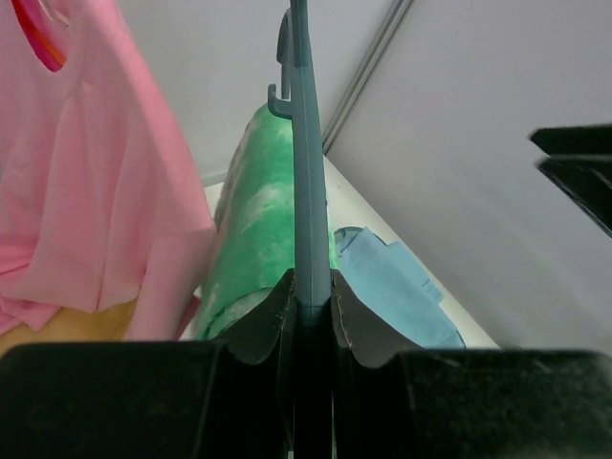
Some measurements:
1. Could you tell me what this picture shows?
A close view from a gripper of a grey plastic piece with a small hook, with pink cloth, a green and white rolled or bundled item and a light blue item behind it near pale walls.
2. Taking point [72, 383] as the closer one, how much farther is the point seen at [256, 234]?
15.1 centimeters
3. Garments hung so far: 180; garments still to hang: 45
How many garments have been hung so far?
180 garments
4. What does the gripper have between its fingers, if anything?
A grey plastic hanger-like piece
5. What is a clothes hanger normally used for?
Hanging up clothes
